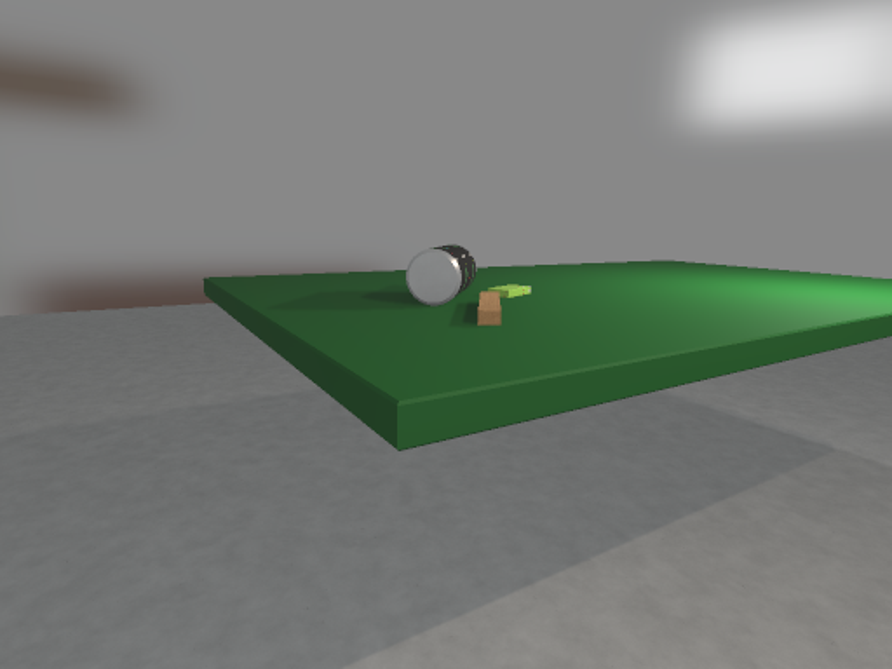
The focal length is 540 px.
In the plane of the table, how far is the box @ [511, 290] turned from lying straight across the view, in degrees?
About 52 degrees.

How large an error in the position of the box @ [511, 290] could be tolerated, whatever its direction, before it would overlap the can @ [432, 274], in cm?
About 2 centimeters.

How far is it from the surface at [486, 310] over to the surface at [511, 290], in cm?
About 20 centimeters.

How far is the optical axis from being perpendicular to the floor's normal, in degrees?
About 12 degrees.

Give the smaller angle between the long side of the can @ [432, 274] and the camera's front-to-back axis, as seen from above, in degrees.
About 11 degrees.

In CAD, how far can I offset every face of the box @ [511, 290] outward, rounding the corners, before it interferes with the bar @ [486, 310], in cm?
About 5 centimeters.

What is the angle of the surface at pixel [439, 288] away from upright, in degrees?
About 0 degrees.

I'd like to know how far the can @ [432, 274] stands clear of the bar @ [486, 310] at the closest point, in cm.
About 2 centimeters.

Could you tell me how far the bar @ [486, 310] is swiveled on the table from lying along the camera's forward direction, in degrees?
About 4 degrees.

